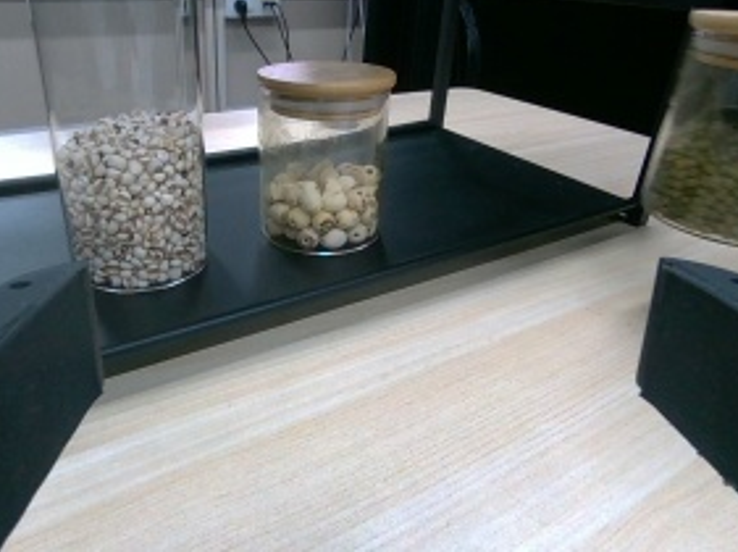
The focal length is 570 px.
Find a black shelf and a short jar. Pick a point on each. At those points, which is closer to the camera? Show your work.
Black shelf: at (450, 203), depth: about 38.4 cm
Short jar: at (324, 159), depth: about 28.8 cm
Compare the depths: 28.8 < 38.4
Closer to the camera: short jar
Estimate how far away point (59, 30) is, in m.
0.212
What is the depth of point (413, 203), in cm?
38.0
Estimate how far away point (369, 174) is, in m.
0.302
